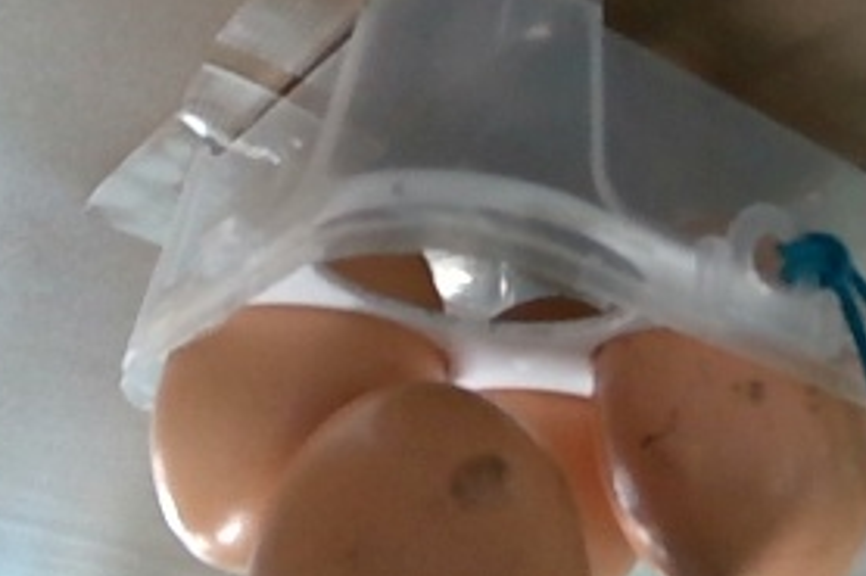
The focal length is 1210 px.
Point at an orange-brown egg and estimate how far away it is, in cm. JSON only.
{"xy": [256, 384], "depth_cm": 16.8}
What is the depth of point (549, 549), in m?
0.141
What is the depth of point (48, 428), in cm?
37.5
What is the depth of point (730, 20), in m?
0.151
